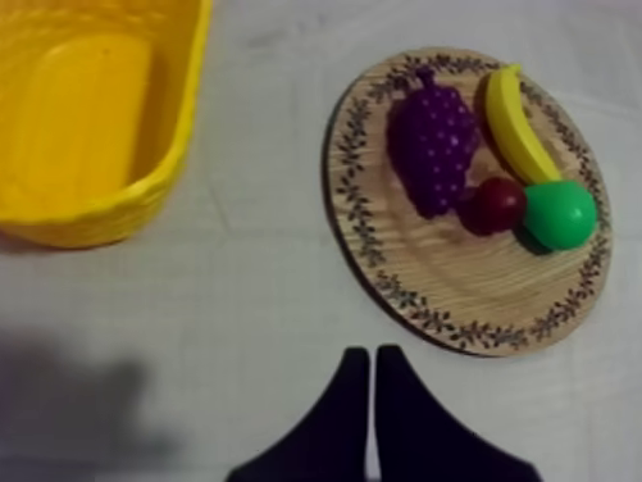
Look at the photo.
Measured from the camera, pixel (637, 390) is 42.8 cm away.
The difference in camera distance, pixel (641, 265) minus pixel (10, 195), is 12.0 cm.
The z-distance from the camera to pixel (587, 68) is 56.7 cm.
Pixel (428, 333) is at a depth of 40.1 cm.
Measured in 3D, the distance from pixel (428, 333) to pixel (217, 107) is 27.4 cm.
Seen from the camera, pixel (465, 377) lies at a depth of 40.1 cm.
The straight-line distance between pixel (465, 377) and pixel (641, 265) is 26.9 cm.
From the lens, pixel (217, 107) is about 43.6 cm away.
